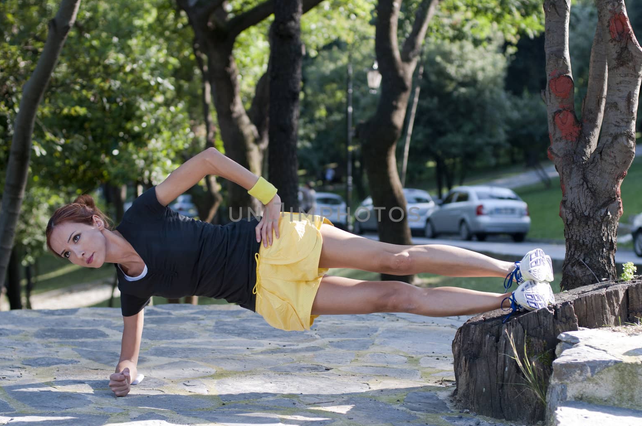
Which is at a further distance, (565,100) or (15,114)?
(15,114)

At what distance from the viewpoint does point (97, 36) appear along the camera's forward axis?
41.2ft

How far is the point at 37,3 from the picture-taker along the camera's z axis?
14.2 meters

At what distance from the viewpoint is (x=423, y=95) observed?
35.0 meters

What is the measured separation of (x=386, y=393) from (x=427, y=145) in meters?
32.0

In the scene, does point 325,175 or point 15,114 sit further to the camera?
point 325,175

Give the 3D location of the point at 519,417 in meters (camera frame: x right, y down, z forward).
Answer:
(1.03, 1.06, 3.47)

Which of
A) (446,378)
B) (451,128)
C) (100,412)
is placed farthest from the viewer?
(451,128)

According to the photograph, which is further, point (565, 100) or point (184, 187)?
point (565, 100)

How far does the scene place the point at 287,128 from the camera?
8.45 metres

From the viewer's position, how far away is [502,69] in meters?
35.1

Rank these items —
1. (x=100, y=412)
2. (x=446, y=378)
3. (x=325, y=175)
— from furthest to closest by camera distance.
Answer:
(x=325, y=175) → (x=446, y=378) → (x=100, y=412)

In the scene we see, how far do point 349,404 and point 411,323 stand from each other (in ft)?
9.38

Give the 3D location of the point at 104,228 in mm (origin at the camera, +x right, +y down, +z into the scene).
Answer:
(-1259, 88, 3901)

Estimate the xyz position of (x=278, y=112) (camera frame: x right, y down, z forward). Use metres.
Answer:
(-0.54, -1.26, 8.42)

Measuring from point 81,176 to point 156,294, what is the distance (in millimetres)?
12024

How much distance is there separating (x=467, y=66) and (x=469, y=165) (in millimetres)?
5530

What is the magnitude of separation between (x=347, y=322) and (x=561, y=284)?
2490 millimetres

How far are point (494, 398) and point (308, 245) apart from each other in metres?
1.30

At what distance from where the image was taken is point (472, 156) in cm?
3513

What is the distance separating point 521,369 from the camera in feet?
11.2

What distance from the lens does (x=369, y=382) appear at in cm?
441

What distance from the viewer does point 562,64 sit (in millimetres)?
4763
